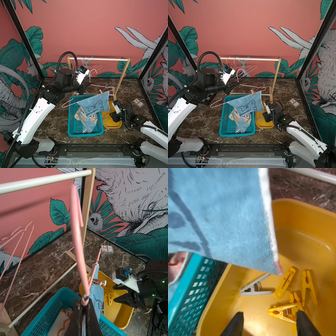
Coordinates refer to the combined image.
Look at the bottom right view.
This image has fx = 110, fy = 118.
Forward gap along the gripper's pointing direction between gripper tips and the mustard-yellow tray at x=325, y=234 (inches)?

roughly 4.7 in

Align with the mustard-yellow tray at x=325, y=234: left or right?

right

